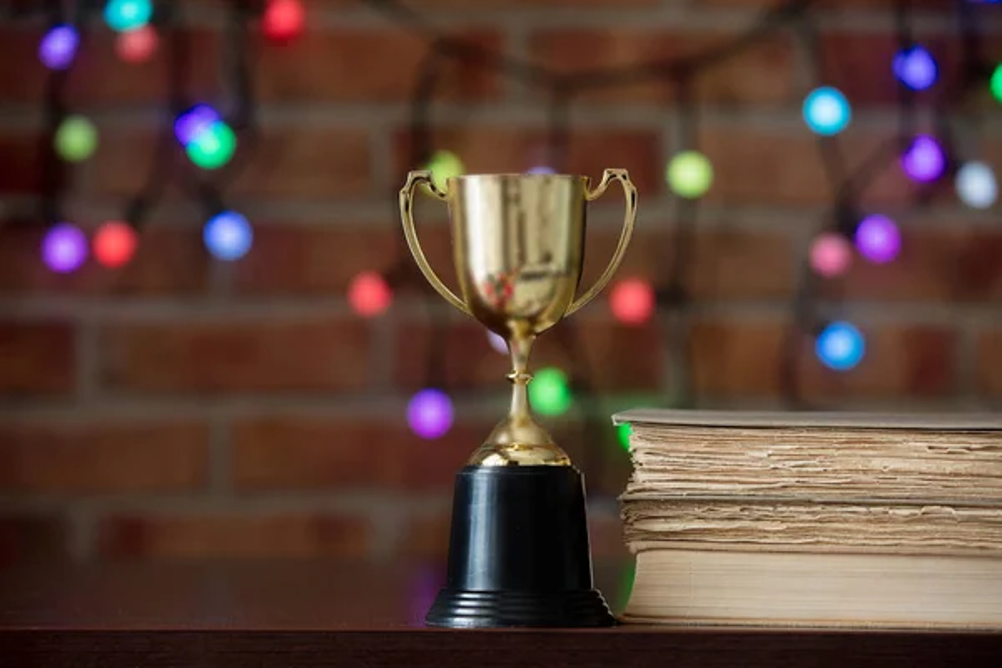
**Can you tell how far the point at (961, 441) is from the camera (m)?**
Roughly 0.97 m.

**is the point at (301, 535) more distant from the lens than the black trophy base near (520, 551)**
Yes

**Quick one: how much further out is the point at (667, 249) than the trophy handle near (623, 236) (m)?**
The point at (667, 249) sits 0.46 m further back.

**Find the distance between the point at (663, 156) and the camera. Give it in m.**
About 1.49 m.

